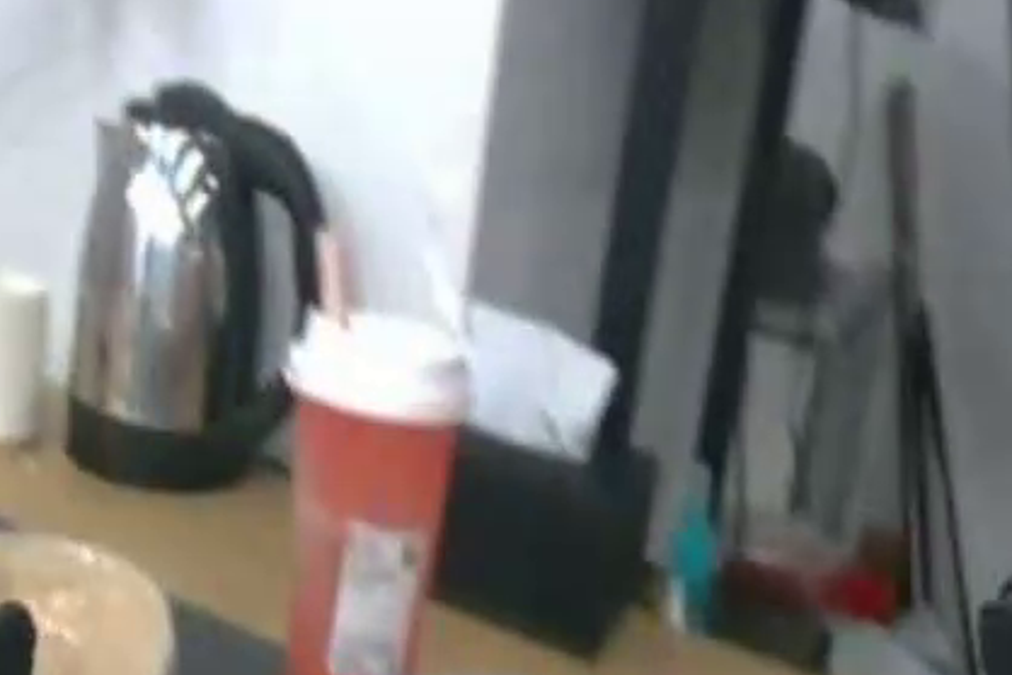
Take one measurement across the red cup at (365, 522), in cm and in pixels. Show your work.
Physical span ≈ 7.0 cm
Edges: (294, 521), (441, 524)
Span in the image = sqrt((441 - 294)^2 + (524 - 521)^2) = 147 px
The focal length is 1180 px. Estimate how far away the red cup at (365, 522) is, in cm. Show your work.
Distance from the camera = focal length * physical span / span in the image = 1180 * 7.0 / 147 = 56.2 cm
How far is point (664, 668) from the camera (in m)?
0.855
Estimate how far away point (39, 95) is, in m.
1.119
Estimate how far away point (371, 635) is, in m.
0.561
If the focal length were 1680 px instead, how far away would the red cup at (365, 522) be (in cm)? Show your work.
Distance from the camera = focal length * physical span / span in the image = 1680 * 7.0 / 147 = 80.0 cm
